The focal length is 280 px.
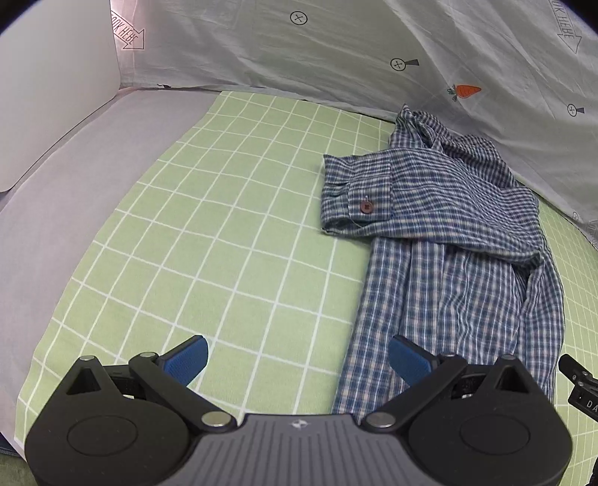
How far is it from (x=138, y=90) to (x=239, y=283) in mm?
546

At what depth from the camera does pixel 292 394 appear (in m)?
0.197

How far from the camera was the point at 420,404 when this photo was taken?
0.063 meters

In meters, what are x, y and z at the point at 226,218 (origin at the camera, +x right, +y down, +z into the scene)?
(-0.073, -0.055, 0.276)

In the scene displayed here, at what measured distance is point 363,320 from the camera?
0.722 feet

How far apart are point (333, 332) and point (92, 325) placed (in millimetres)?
216

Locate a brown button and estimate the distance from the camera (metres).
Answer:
(366, 206), 0.270 metres

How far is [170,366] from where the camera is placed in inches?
3.66

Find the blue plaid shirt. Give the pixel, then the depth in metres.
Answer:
[449, 262], 0.253 metres

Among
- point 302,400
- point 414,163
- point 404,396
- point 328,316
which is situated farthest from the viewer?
point 414,163

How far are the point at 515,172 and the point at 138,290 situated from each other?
2.287ft

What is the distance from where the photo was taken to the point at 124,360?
188 mm

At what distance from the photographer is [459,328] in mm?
218

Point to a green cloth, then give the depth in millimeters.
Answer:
(232, 232), 267 millimeters

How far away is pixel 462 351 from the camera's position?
0.212m

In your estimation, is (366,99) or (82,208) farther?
(366,99)

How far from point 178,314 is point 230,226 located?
0.337ft

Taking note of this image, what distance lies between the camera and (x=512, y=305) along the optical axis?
231 mm

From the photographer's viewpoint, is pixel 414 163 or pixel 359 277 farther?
pixel 414 163

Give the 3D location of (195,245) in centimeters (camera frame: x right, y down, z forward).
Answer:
(-9.8, -2.5, 25.4)
